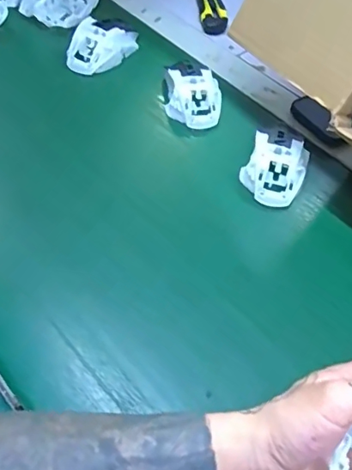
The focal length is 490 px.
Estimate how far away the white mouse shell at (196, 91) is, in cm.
58.3
